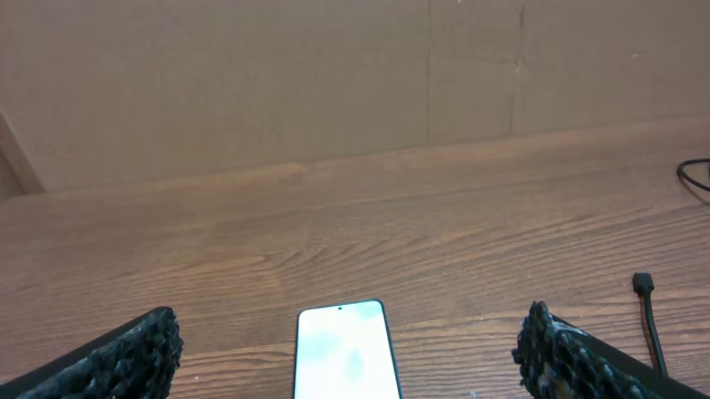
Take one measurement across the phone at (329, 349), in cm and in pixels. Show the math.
True size: about 7.6 cm
Endpoints: (296, 349), (392, 349)
Apparent size = 392 - 296 = 96 px
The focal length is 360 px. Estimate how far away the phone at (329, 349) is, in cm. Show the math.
Depth = focal length * true size / apparent size = 360 * 7.6 / 96 = 28.5 cm
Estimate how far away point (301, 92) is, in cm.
57.2
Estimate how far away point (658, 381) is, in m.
0.061
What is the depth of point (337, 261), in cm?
38.3
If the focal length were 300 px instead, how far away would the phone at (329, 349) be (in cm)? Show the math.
Depth = focal length * true size / apparent size = 300 * 7.6 / 96 = 23.8 cm
